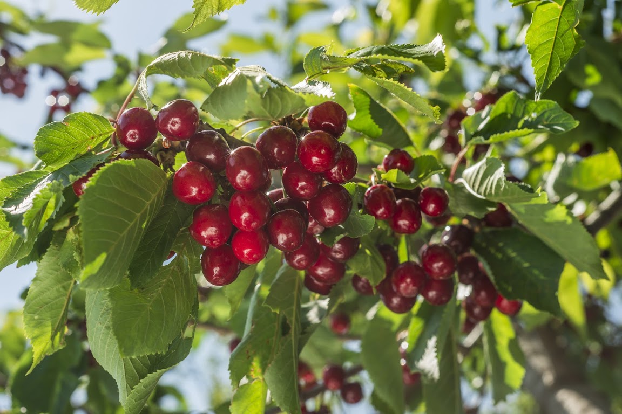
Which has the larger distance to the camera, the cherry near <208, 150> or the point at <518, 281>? The point at <518, 281> lies farther out.
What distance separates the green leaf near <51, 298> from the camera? The depth is 40.3 cm.
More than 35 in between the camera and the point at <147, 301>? No
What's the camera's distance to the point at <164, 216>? About 37.3 cm from the camera.
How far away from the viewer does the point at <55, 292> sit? Somewhere near 40.2 cm.
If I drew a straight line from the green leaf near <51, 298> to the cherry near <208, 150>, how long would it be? Around 11.5 cm, point to point.
